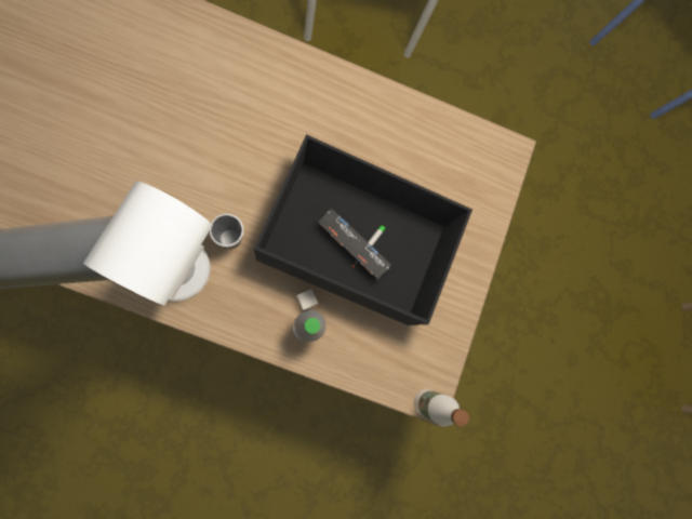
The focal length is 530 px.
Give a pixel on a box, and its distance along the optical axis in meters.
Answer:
(354,243), 1.192 meters

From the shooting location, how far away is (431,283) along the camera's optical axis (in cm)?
115.8

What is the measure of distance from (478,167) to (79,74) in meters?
0.958

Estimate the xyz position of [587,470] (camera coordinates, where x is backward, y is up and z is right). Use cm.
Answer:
(-189.6, -75.2, 85.9)

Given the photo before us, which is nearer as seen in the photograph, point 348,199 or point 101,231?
point 101,231

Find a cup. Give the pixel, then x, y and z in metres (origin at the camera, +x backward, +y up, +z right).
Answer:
(227, 230), at (-1.206, 0.065, -0.268)

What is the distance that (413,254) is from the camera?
1259mm

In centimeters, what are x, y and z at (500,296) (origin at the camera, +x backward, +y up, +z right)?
(-194.0, -13.6, 56.1)

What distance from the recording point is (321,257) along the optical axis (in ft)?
4.028

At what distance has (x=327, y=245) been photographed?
1.233 m

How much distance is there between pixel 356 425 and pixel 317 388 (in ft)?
0.596

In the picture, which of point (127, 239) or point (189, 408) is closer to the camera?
point (127, 239)

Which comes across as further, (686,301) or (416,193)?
(686,301)

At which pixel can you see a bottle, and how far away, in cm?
[439,408], 105.9 cm

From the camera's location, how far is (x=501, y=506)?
72.33 inches

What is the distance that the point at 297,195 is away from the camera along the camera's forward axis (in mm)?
1240

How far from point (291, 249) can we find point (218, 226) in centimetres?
17.2

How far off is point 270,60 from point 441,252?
2.016ft

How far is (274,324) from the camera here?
119.5cm

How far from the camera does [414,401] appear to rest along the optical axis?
1.205 meters
